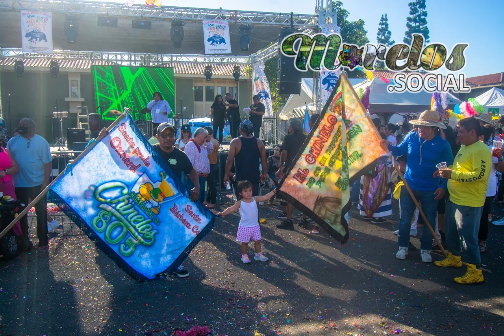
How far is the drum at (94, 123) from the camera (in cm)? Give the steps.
Endpoints: (94, 113), (94, 130)
Real span: about 31.3 cm
Span in pixels = 130 - 113 = 17 px
Focal length: about 410 px
Distance = focal length * real span / span in pixels = 410 * 31.3 / 17 = 754.9 cm
